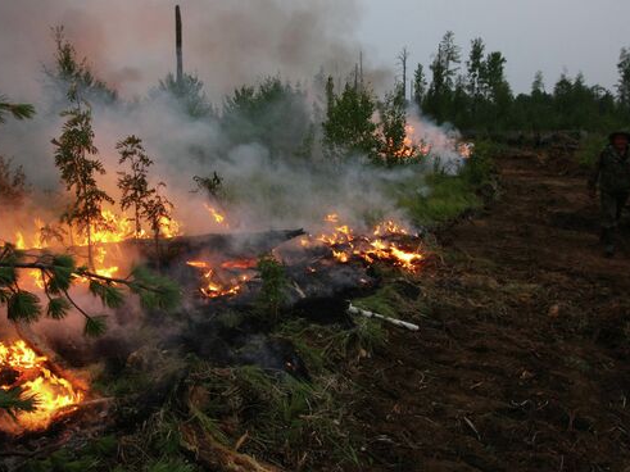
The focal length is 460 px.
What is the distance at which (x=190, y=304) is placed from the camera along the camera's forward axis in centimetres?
541

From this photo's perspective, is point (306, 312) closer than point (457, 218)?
Yes

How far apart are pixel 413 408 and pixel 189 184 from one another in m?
5.97

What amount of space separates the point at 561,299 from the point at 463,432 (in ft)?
11.2

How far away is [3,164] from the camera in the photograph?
6.98 meters

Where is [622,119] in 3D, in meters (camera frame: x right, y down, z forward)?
(19.92, -7.52, 28.65)

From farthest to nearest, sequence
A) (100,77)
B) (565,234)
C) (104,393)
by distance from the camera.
(100,77)
(565,234)
(104,393)

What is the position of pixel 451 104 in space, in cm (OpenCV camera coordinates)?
(950, -918, 3153)

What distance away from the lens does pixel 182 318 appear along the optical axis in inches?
201

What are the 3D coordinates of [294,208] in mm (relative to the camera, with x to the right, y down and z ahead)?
(-393, -543, 9025)

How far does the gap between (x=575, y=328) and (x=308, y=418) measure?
3558 millimetres

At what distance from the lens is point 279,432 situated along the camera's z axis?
3549 millimetres

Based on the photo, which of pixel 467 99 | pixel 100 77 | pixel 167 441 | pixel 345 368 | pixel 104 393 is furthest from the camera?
pixel 467 99

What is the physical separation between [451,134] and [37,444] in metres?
26.6

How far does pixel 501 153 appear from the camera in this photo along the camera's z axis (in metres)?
23.4

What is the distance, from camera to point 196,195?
8040 millimetres

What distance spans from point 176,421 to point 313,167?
894cm

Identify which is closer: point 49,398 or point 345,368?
point 49,398

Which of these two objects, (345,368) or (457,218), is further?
(457,218)

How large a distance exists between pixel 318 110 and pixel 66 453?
1659 centimetres

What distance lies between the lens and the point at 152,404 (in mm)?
3537

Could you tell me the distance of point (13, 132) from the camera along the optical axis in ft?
26.0

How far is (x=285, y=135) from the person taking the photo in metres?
14.9
